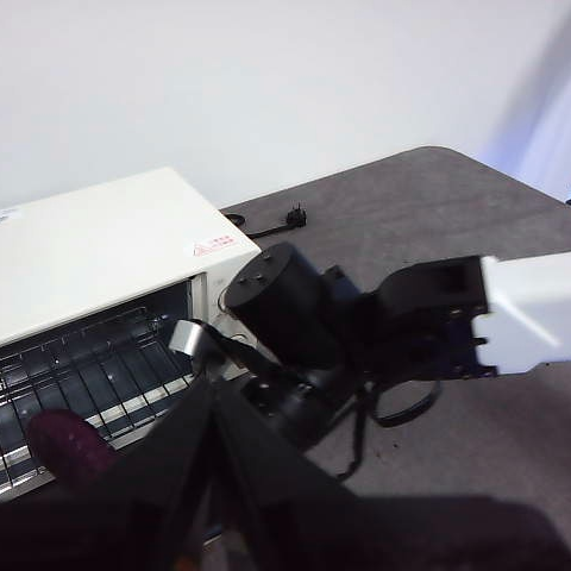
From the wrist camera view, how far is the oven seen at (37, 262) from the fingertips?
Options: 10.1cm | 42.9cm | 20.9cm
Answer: 42.9cm
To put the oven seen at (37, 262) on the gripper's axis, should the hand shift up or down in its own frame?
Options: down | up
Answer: down
